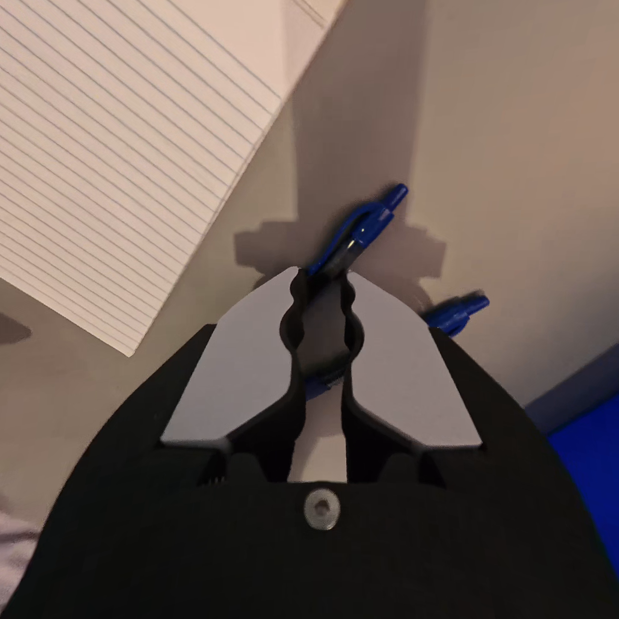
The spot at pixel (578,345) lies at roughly 14.3cm from the camera.
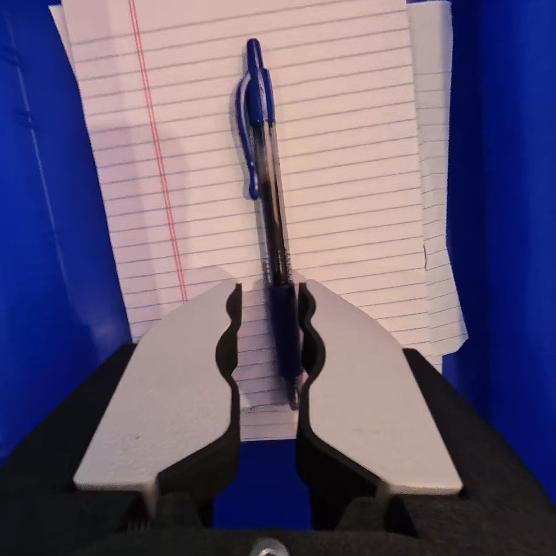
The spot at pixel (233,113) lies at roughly 15.0cm from the camera.
